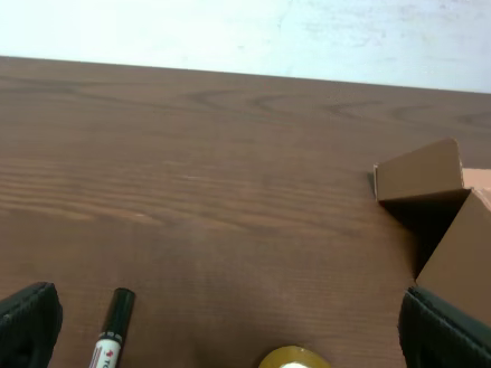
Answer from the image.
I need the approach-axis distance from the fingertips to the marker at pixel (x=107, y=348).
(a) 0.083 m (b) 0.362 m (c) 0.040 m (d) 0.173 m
a
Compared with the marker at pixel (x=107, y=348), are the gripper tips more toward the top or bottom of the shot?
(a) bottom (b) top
b
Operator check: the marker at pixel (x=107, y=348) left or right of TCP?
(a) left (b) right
a
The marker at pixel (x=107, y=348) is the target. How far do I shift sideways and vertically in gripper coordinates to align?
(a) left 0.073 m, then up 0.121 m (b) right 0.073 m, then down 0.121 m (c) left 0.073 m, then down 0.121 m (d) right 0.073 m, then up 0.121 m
c
